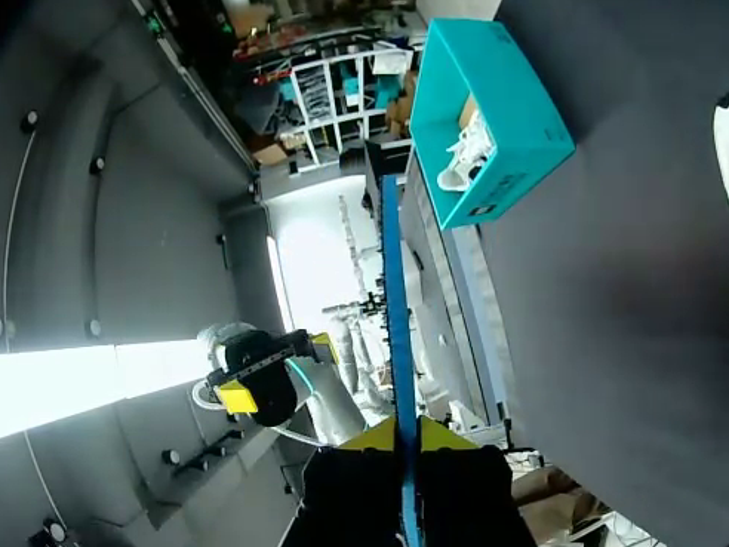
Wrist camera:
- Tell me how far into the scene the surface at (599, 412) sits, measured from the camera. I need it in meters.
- Estimated at 0.392 meters.
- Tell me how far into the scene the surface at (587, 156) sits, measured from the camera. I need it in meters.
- Estimated at 0.330 meters.
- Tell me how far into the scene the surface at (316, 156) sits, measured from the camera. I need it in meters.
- Estimated at 4.642 meters.
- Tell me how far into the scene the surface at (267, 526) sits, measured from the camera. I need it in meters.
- Estimated at 3.126 meters.
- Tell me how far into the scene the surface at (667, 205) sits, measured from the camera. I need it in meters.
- Estimated at 0.213 meters.
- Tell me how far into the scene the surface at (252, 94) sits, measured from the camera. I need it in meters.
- Estimated at 2.780 meters.
